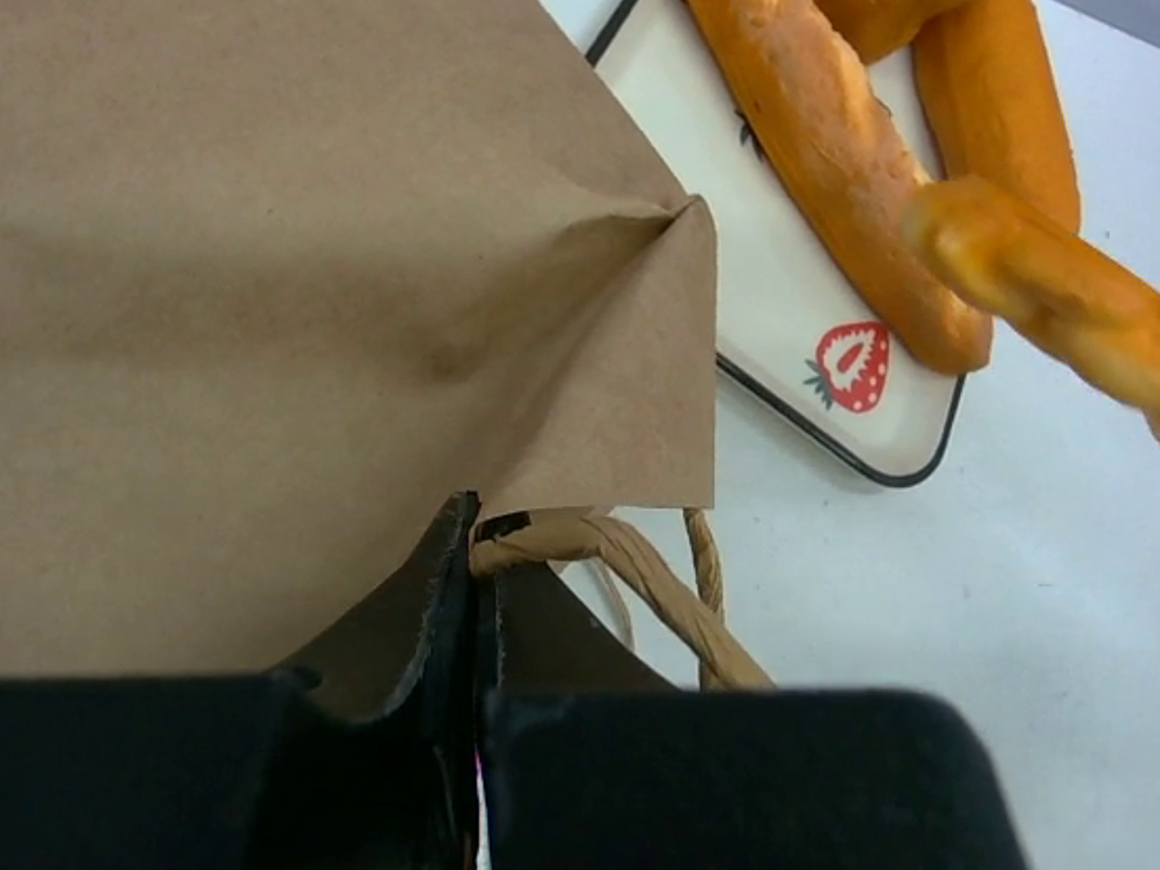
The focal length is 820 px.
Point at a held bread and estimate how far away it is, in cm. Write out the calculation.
Position in the image: (1076, 303)
Endpoints: (1047, 351), (1114, 263)
Apparent span = √((1114 - 1047)² + (351 - 263)²) = 111 px
Physical span ≈ 2.9 cm
Depth = focal length × physical span / apparent span = 820 × 2.9 / 111 = 21.4 cm
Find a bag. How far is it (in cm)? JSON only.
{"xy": [173, 219], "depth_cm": 21.4}
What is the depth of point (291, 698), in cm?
3.5
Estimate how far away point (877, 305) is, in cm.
43.4
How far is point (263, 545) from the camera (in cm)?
22.1
